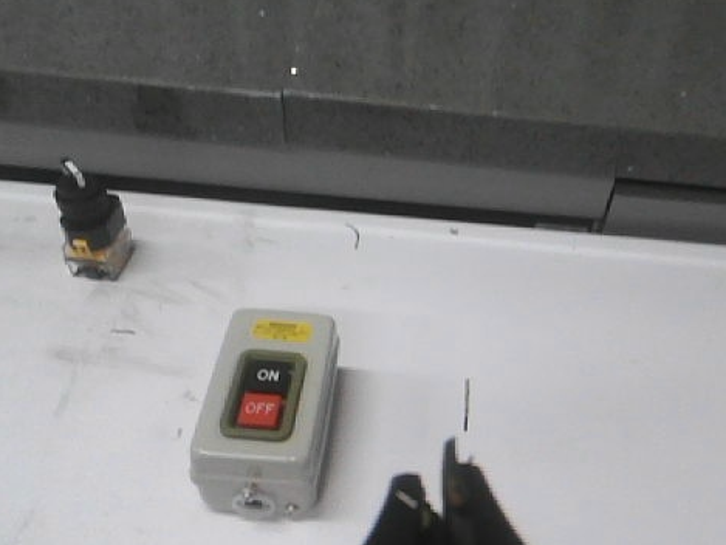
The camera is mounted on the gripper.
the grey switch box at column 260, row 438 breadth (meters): 0.060
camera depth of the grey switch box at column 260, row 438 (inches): 13.7
